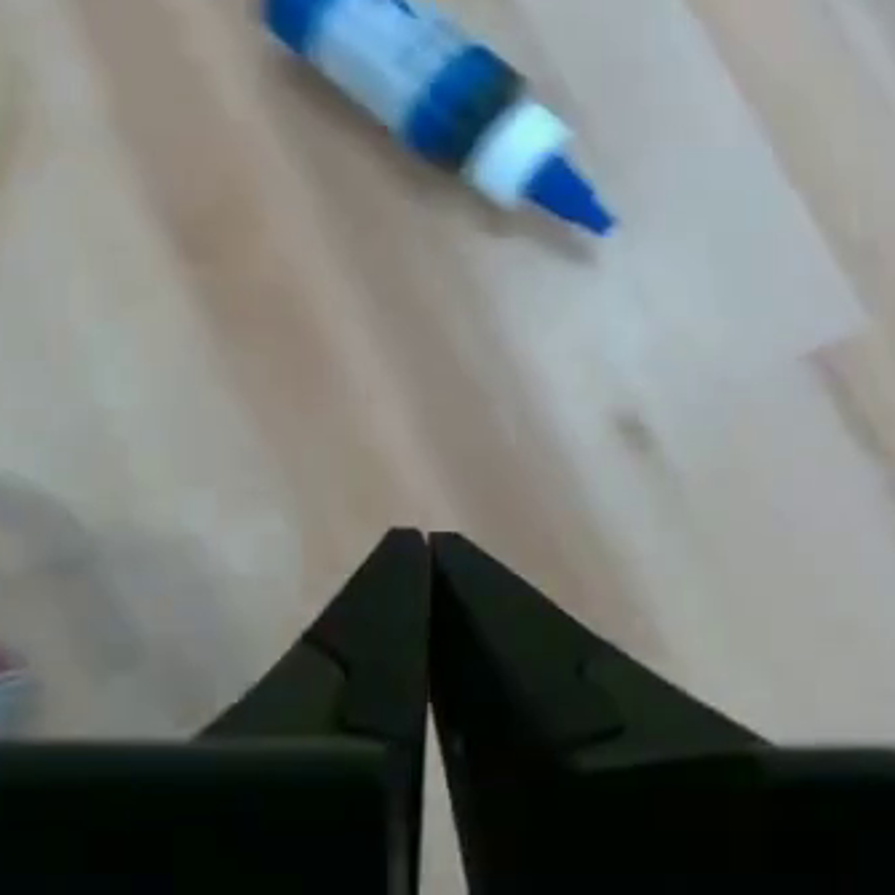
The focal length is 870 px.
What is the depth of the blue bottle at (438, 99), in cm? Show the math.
Real size: about 3.5 cm
Opposite edges: (402, 145), (483, 43)
Size in pixels = sqrt((483 - 402)^2 + (145 - 43)^2) = 130 px
Distance from the camera = focal length * real size / size in pixels = 870 * 3.5 / 130 = 23.4 cm
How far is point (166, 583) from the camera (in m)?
0.27
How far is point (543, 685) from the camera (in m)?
0.07
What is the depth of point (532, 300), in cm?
26.0
